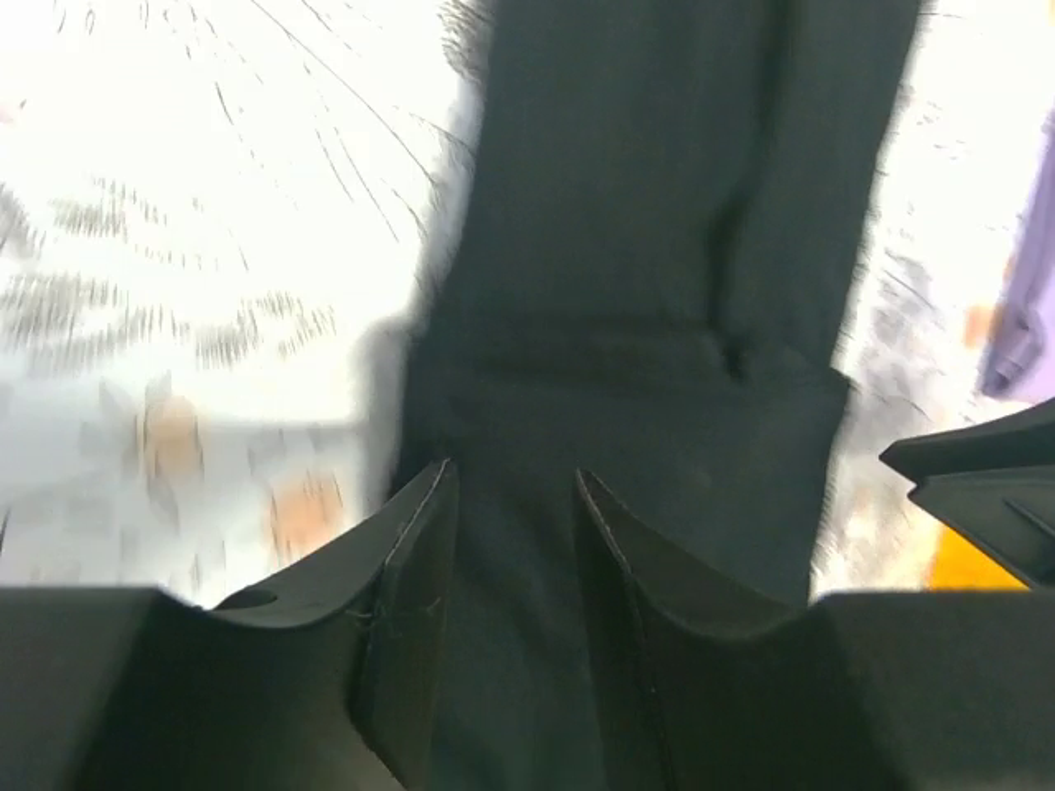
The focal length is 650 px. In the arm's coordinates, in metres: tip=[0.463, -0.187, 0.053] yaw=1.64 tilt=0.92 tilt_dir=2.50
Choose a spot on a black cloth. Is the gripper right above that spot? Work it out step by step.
Black cloth: pixel (635, 320)
Spot straight below the gripper: (420, 442)
Error right in the picture: about 0.082 m
Error up in the picture: about 0.028 m
Picture right, in the arm's axes = (cos(yaw), sin(yaw)) = (cos(1.64), sin(1.64)) = (-0.069, 0.998)
Picture up, in the arm's axes = (-sin(yaw), cos(yaw)) = (-0.998, -0.069)
Move = error right * picture right + error up * picture up = 0.082 * (-0.069, 0.998) + 0.028 * (-0.998, -0.069) = (-0.034, 0.080) m
New position = tip + move = (0.463, -0.187) + (-0.034, 0.080) = (0.429, -0.107) m
Length of the move = sqrt((-0.034)^2 + 0.080^2) = 0.087 m
Lined up (within 0.02 m)? 0.087 >= 0.02, so no
